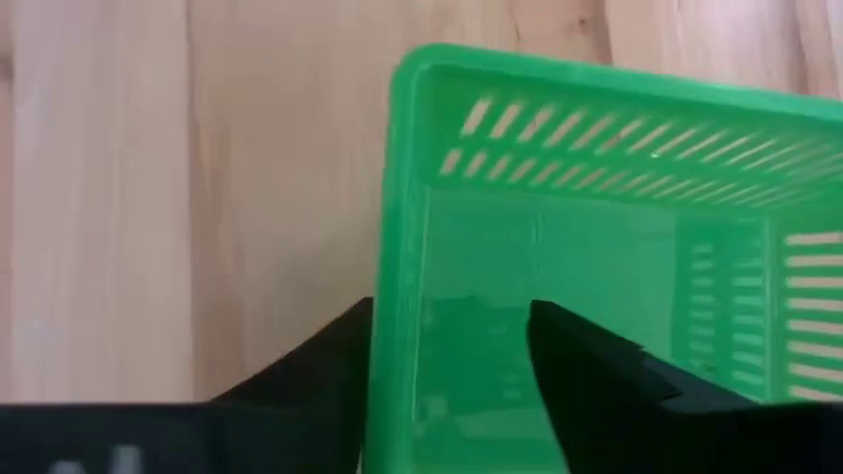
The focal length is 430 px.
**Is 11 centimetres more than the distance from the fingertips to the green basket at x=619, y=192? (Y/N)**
Y

